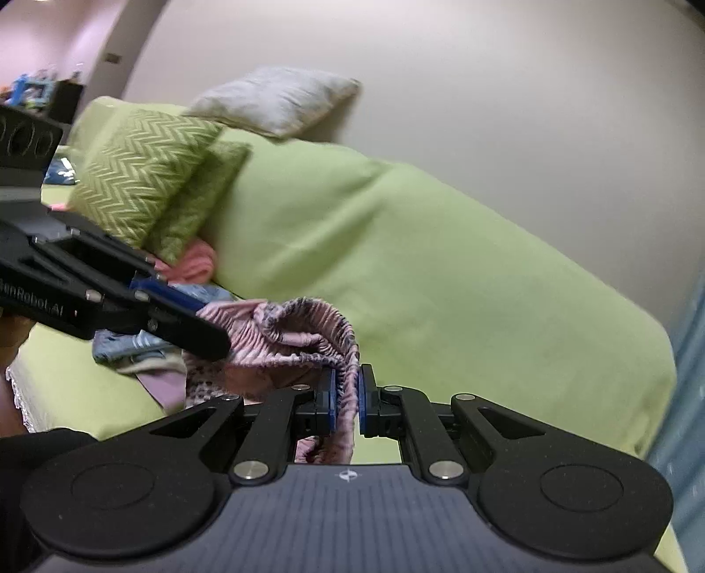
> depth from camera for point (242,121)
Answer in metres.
0.782 metres.
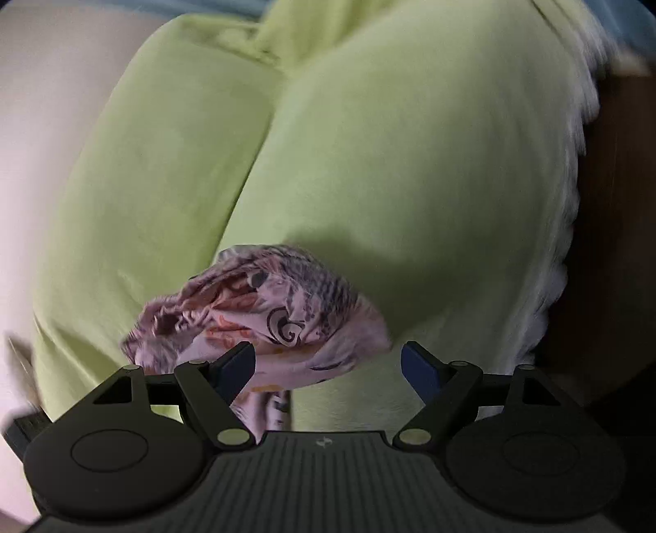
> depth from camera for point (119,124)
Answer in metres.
0.523 metres.
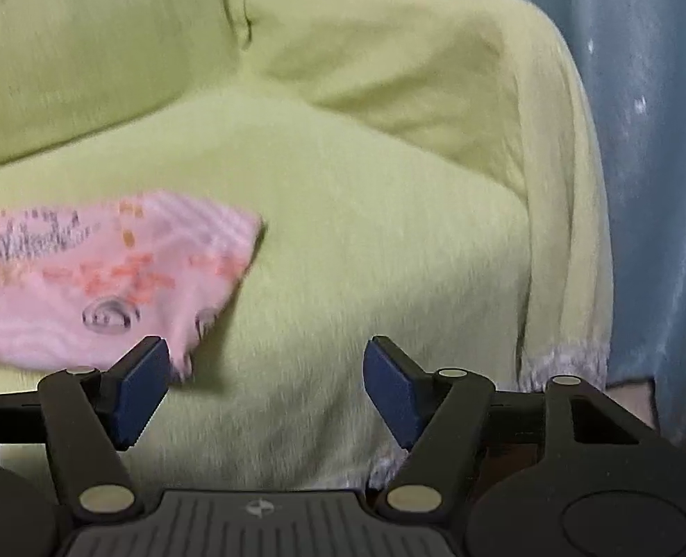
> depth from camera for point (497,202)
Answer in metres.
0.442 metres.
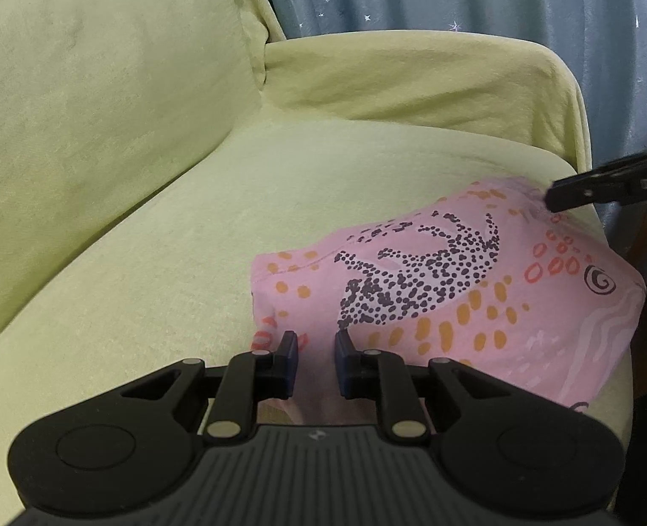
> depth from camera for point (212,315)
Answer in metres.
0.226 metres.
